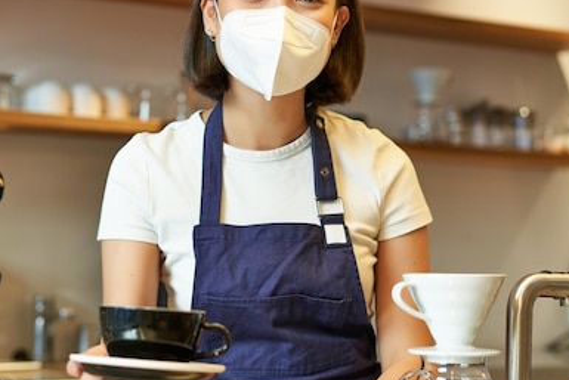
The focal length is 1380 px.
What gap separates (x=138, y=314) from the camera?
1.55m

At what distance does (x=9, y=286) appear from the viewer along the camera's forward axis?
4205 mm

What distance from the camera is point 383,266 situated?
88.2 inches

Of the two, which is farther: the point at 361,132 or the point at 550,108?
the point at 550,108

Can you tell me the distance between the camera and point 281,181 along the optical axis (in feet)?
7.35

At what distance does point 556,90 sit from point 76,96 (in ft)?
7.37

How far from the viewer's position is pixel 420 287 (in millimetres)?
1649

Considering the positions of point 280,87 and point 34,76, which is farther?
point 34,76

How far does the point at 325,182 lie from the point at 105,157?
225 cm

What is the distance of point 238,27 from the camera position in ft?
6.98

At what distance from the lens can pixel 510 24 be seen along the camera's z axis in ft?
16.6

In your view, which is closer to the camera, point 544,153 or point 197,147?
point 197,147

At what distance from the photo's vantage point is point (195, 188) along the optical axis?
2226 mm

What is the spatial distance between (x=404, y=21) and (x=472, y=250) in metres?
1.00

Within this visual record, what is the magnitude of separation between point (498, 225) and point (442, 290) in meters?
3.78

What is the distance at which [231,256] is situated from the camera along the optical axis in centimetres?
218

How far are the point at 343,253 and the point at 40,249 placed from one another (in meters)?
2.24

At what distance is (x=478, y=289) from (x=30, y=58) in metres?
2.83

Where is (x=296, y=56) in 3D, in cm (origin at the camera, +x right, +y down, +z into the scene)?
(2, -20, 211)

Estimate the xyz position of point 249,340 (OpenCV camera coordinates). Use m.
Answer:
(-0.06, 0.24, 2.17)

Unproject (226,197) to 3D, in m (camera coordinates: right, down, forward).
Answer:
(-0.09, 0.01, 2.23)

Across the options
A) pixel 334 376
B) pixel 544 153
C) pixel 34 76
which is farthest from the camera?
pixel 544 153

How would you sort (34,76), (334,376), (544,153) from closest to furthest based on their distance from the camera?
1. (334,376)
2. (34,76)
3. (544,153)
